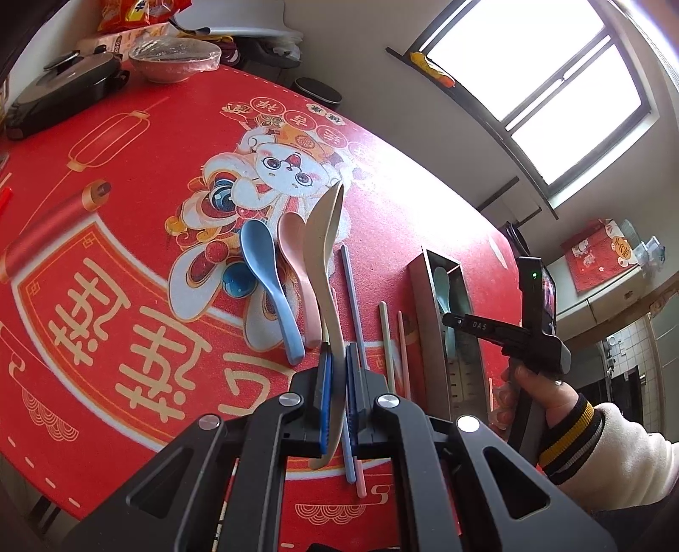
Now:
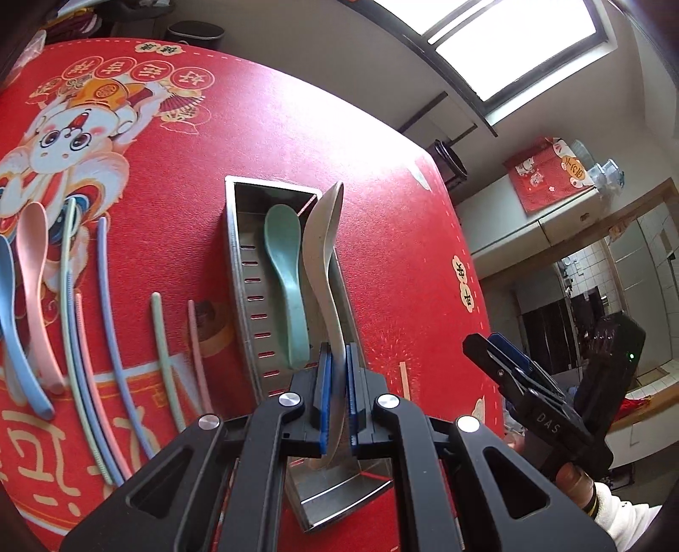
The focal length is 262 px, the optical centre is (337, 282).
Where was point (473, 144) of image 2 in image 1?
[537, 226]
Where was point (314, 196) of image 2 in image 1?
[458, 265]
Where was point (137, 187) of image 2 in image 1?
[358, 232]
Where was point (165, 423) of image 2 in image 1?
hidden
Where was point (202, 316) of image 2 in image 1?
[404, 322]
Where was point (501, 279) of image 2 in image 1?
hidden
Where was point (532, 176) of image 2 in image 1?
[586, 257]
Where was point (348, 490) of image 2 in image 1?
hidden
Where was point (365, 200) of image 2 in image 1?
[471, 271]
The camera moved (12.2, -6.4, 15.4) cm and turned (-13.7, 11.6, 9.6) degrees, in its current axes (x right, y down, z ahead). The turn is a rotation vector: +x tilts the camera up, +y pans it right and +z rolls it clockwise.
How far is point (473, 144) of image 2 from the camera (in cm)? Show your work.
In image 1: (537, 226)
Lens distortion: too large to triangulate
Depth by eye: about 137.4 cm
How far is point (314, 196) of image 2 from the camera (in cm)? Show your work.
In image 1: (458, 265)
Lens distortion: too large to triangulate
Depth by eye: about 24.2 cm
